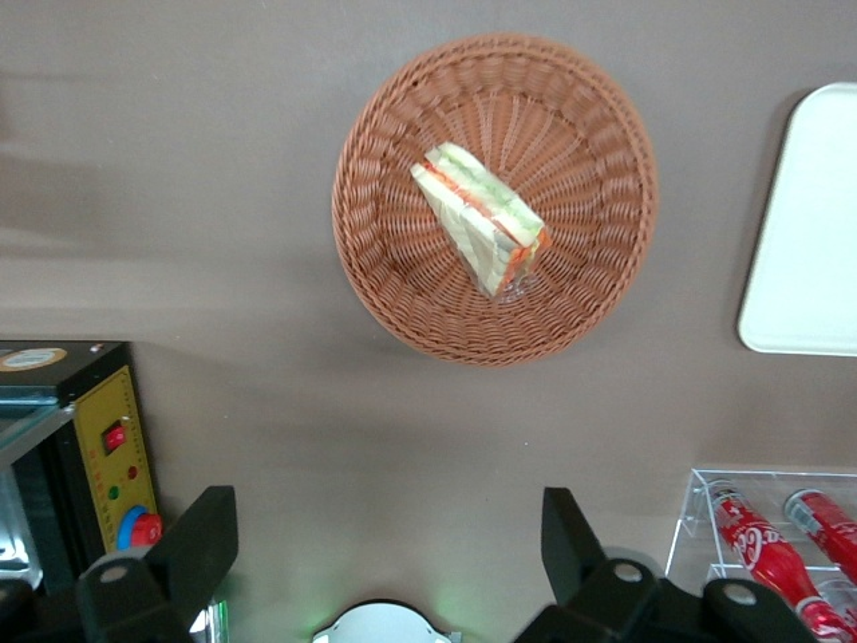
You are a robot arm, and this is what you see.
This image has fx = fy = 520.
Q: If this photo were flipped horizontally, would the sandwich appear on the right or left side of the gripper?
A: left
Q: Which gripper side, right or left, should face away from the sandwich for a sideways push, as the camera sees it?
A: left
